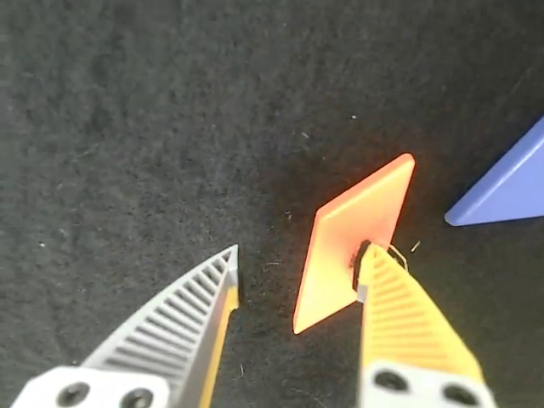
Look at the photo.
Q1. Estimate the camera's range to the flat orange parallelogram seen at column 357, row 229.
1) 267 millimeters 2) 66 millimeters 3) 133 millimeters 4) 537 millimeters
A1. 3)

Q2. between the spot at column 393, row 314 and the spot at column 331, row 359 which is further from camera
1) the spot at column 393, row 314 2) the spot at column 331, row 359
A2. 2)

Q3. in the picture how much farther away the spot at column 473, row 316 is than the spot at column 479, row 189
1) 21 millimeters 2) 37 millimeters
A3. 1)

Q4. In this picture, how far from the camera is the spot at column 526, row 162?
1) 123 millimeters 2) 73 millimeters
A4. 1)

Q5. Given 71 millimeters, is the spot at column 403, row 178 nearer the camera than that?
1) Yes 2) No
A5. 2)

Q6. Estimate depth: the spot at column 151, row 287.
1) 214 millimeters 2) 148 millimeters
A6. 2)

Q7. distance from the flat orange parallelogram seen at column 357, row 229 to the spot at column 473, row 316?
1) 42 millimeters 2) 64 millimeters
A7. 2)

